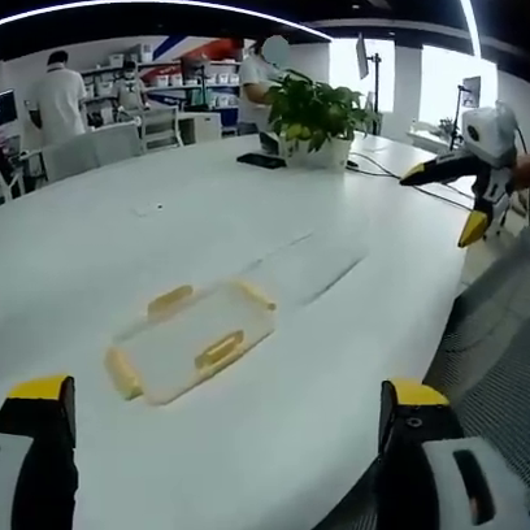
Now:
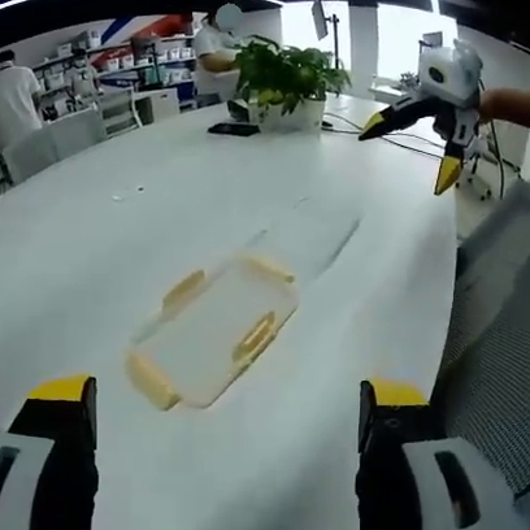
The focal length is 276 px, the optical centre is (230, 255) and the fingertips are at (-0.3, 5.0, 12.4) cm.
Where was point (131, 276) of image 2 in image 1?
[130, 282]
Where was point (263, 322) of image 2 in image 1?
[229, 339]
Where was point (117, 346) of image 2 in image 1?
[101, 339]
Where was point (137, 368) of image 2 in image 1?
[113, 360]
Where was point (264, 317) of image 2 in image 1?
[231, 334]
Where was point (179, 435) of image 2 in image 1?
[134, 424]
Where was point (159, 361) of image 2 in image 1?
[134, 357]
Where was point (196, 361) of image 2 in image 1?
[166, 364]
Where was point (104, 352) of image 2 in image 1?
[88, 344]
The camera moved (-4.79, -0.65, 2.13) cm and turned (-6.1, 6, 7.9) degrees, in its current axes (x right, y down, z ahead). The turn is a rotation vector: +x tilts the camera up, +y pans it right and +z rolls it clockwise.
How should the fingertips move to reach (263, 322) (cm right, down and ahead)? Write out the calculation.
Same point in image 1: (229, 339)
Lens distortion: small
With the camera's turn undone = (229, 339) rotated by (6.1, -6, -7.9) degrees = (210, 309)
Shift in x = 210 − 263 = -53 px
Pixels from centre = 210 − 230 = -20 px
Depth = (focal length × move right − pixels from centre × move ahead) / shift = (276 × (-4.79) − (-20) × 2.13) / (-53) = (-1322.04 − (-42.6)) / (-53) = -1279.44 / (-53) = 24.1 cm
Right of the camera ≈ 2.9 cm
Down from the camera ≈ 6.1 cm
Offset = (right, down, depth) − fingertips = (2.9, 6.1, 24.1) − (-0.3, 5.0, 12.4) = (3.2, 1.1, 11.7) cm
If I closed now, would that point be between the fingertips? no
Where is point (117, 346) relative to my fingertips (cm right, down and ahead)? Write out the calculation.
Same point in image 1: (101, 339)
Lens distortion: large, but it has little effect on this depth
With the camera's turn undone = (101, 339) rotated by (6.1, -6, -7.9) degrees = (80, 331)
Shift in x = 80 − 117 = -37 px
Pixels from centre = 80 − 230 = -150 px
Depth = (focal length × move right − pixels from centre × move ahead) / shift = (276 × (-4.79) − (-150) × 2.13) / (-37) = (-1322.04 − (-319.5)) / (-37) = -1002.54 / (-37) = 27.1 cm
Right of the camera ≈ -12.3 cm
Down from the camera ≈ 9.9 cm
Offset = (right, down, depth) − fingertips = (-12.3, 9.9, 27.1) − (-0.3, 5.0, 12.4) = (-12.0, 4.9, 14.7) cm
If I closed now, would that point be between the fingertips? no
